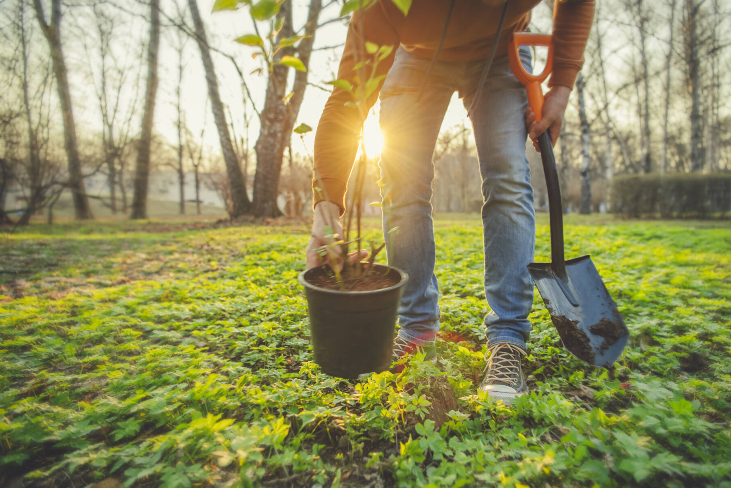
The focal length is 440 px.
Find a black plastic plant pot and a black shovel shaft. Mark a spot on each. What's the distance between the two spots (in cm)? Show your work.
Black plastic plant pot: at (352, 325), depth ≈ 75.4 cm
Black shovel shaft: at (553, 202), depth ≈ 109.4 cm
Difference across the image ≈ 52.7 cm
Depth difference = 109.4 - 75.4 = 34.0 cm
Total distance = sqrt(difference across the image^2 + depth difference^2) = sqrt(52.7^2 + 34.0^2) = 62.7 cm
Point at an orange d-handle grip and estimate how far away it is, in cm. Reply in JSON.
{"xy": [524, 74], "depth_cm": 104.8}
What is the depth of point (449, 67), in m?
1.071
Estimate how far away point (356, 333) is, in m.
0.761
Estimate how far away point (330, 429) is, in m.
0.846
